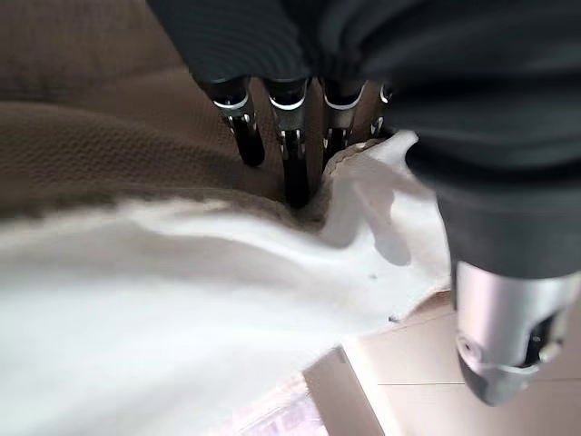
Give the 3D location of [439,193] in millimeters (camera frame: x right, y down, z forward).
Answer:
(47, -13, 93)

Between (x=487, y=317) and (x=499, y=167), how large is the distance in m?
0.087

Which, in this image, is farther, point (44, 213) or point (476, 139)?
point (44, 213)

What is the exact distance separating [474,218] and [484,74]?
0.066m

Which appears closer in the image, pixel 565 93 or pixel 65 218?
pixel 565 93

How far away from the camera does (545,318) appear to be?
0.145 m

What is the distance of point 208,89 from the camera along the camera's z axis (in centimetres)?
10.7

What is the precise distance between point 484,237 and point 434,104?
0.231 feet

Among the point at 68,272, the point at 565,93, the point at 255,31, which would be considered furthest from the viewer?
the point at 68,272

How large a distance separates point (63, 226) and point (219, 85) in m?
0.078

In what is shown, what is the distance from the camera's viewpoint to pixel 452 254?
119mm

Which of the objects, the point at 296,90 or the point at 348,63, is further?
the point at 296,90

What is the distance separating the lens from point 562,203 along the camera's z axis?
0.096 m

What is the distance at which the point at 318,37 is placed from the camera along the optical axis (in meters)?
0.075

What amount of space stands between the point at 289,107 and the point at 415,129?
0.184ft

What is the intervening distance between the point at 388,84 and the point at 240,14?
0.044 metres

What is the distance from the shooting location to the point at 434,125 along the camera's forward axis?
0.242 ft

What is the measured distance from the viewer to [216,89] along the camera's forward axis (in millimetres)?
107

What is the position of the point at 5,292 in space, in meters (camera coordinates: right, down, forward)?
(-0.104, 0.021, 0.101)

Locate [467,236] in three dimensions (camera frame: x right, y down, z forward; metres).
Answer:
(0.064, 0.001, 0.107)

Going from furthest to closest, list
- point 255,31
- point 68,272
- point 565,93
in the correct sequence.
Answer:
point 68,272 > point 255,31 > point 565,93

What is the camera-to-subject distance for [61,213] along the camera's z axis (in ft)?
0.346

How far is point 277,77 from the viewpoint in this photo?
91 mm
